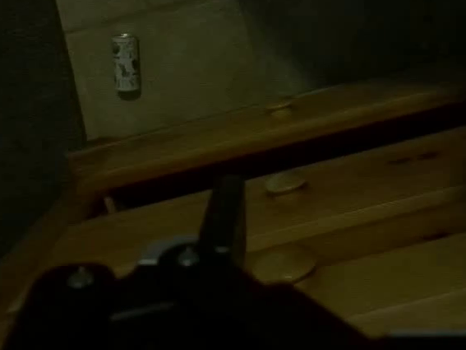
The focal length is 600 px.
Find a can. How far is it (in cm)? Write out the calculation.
Location: (126, 64)
Edge pixels: (124, 33), (128, 98)
Apparent span = √((128 − 124)² + (98 − 33)²) = 65 px
True span ≈ 11.4 cm
Depth = focal length × true span ÷ apparent span = 600 × 11.4 ÷ 65 = 105.2 cm
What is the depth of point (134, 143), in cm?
86.8
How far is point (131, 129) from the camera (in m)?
1.062
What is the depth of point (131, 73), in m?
1.024
